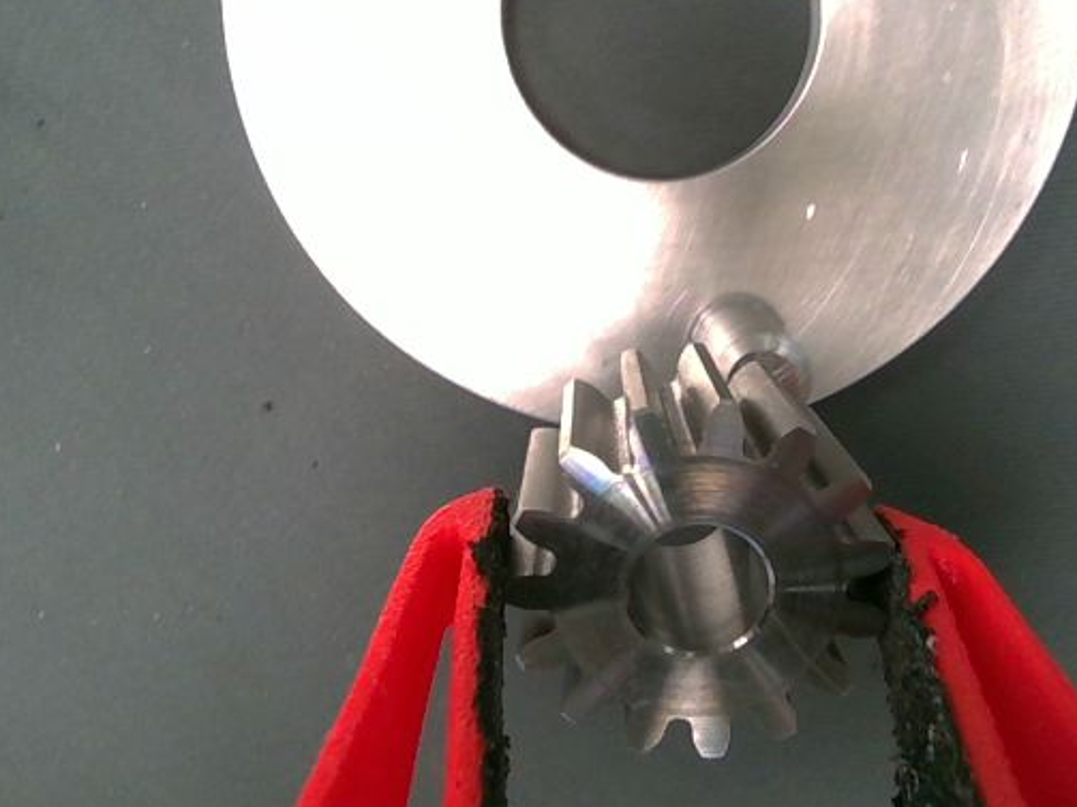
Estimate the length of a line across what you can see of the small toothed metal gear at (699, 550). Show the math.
Real span: about 3.8 cm
Edge pixels: (517, 532), (884, 569)
Apparent span = sqrt((884 - 517)^2 + (569 - 532)^2) = 369 px
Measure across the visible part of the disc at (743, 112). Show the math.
Real span: about 12.8 cm
Edge pixels: (243, 112), (1071, 112)
Apparent span = 1071 - 243 = 828 px
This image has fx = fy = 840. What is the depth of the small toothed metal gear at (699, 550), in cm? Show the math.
Depth = focal length * real span / apparent span = 840 * 3.8 / 369 = 8.7 cm
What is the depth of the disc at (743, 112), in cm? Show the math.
Depth = focal length * real span / apparent span = 840 * 12.8 / 828 = 13.0 cm
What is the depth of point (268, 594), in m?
0.157
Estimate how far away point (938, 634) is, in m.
0.076
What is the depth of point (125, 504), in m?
0.152
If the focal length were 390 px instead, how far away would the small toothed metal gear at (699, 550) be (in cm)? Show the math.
Depth = focal length * real span / apparent span = 390 * 3.8 / 369 = 4.0 cm
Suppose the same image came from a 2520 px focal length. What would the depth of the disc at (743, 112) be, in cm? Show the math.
Depth = focal length * real span / apparent span = 2520 * 12.8 / 828 = 39.0 cm
